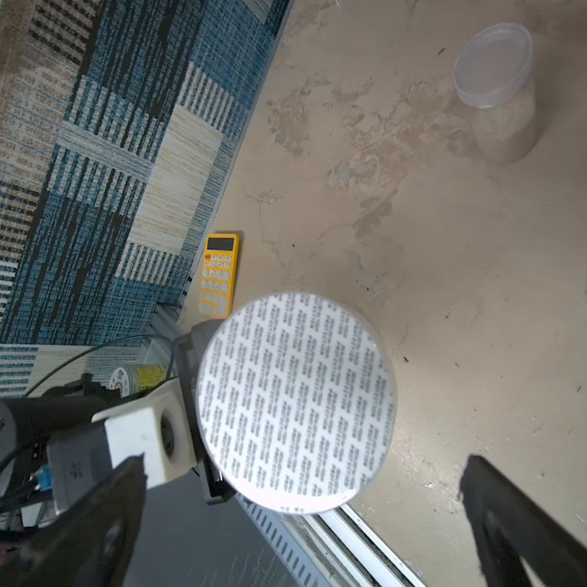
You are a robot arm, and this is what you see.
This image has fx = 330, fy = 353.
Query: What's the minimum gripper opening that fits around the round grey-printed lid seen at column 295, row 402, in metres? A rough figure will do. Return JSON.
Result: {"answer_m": 0.08}
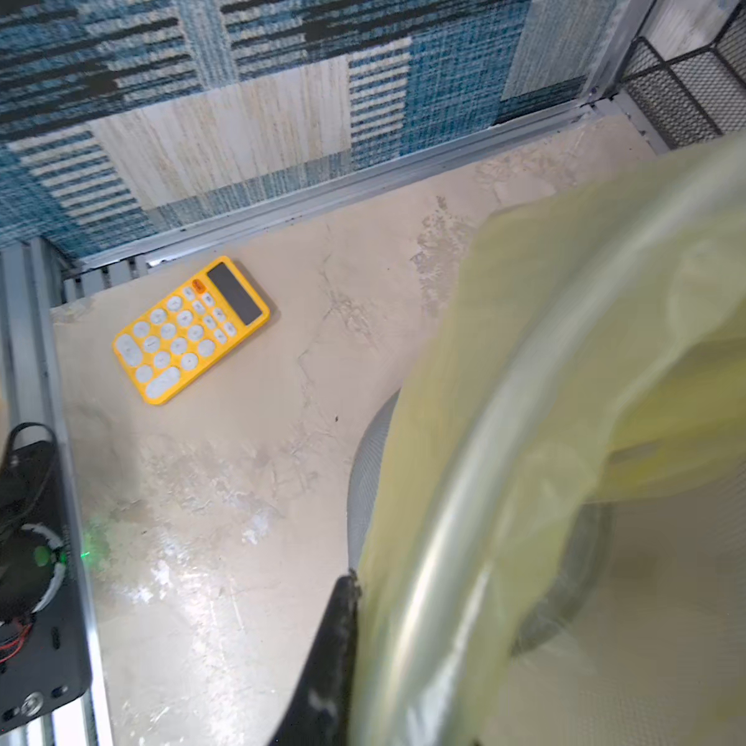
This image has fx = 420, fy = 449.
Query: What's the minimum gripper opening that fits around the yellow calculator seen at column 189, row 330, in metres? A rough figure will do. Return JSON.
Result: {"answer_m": 0.08}
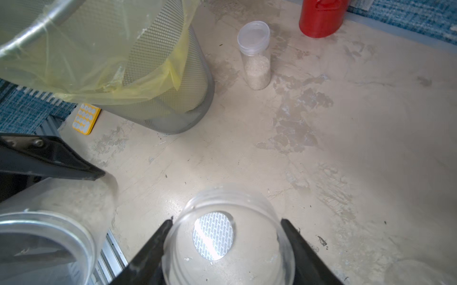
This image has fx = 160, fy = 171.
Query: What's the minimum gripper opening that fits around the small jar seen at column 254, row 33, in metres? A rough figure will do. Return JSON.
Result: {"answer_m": 0.05}
